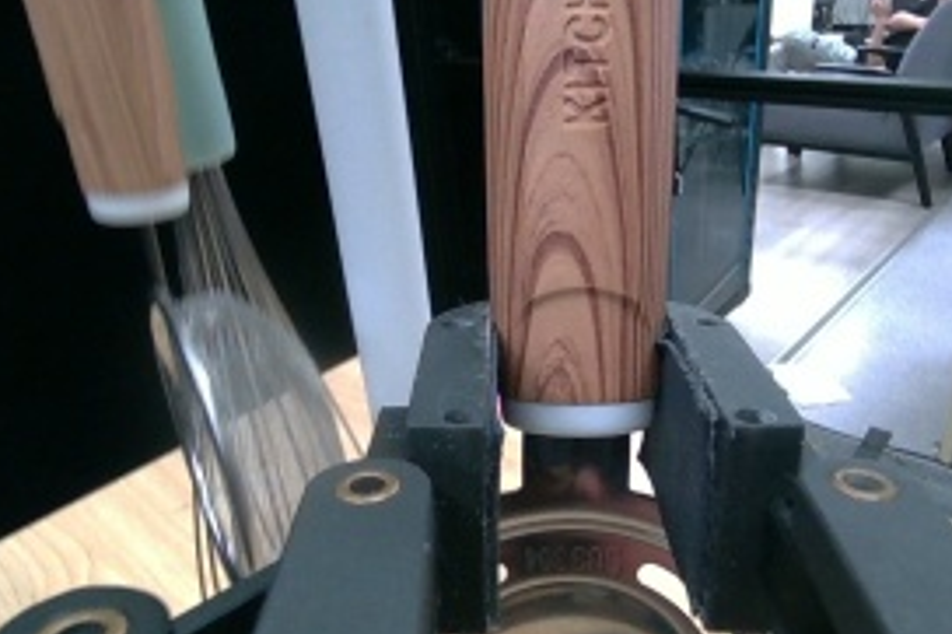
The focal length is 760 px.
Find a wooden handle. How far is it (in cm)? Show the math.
Position in the image: (579, 155)
Endpoints: (488, 182), (670, 182)
Size in the image = 670 − 488 = 182 px
True size ≈ 2.3 cm
Depth = focal length × true size / size in the image = 760 × 2.3 / 182 = 9.6 cm
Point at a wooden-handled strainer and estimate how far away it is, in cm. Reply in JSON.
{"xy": [96, 68], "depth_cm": 12.4}
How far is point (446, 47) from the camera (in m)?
1.415
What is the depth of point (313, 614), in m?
0.056
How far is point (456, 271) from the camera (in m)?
1.580
